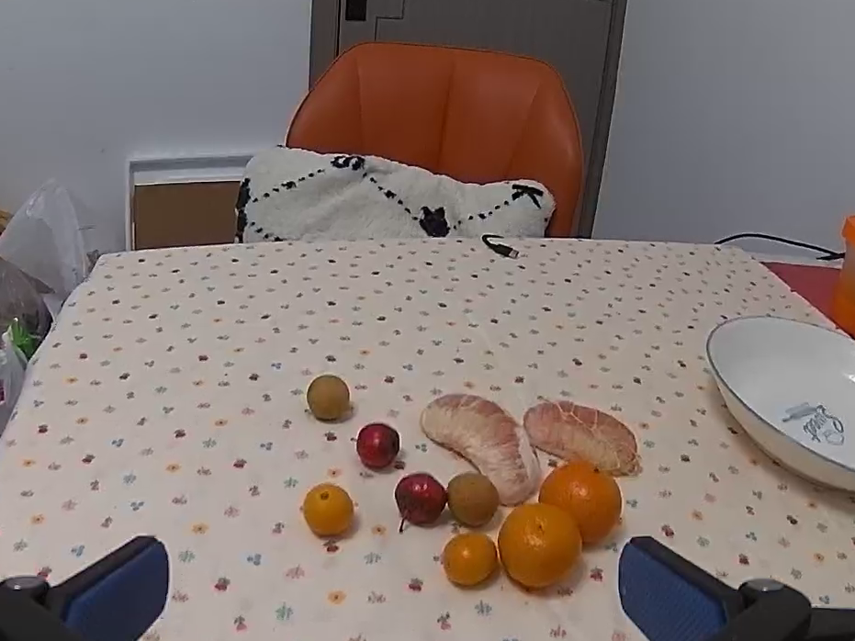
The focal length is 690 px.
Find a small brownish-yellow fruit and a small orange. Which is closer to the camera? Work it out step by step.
Small brownish-yellow fruit: pixel (473, 498), depth ~ 32.8 cm
Small orange: pixel (539, 539), depth ~ 29.3 cm
Compare the depths: 29.3 < 32.8
Answer: small orange
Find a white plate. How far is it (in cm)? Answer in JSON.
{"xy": [819, 399], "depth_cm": 45.2}
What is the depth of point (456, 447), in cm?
38.3
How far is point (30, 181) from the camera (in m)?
1.596
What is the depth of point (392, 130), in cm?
106.1
